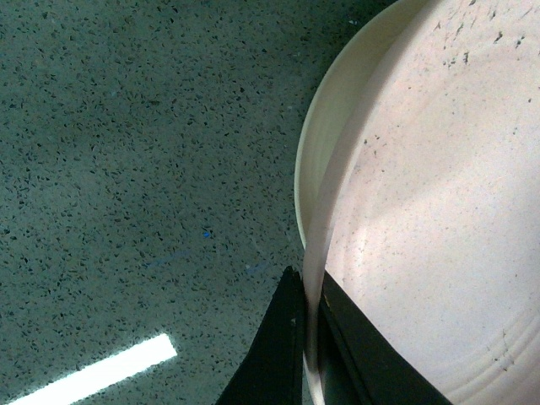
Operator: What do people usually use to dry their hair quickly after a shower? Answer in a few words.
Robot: A hair dryer
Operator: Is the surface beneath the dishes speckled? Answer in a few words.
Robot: Yes, with dark specks.
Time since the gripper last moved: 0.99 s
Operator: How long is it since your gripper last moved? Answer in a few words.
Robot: 0.99 s
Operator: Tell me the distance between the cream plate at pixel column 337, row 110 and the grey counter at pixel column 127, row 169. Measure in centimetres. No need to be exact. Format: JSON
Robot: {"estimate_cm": 12}
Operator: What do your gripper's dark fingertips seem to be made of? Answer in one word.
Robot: Rubber
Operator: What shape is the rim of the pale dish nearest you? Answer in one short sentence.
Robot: Its rim is curved and looks round.
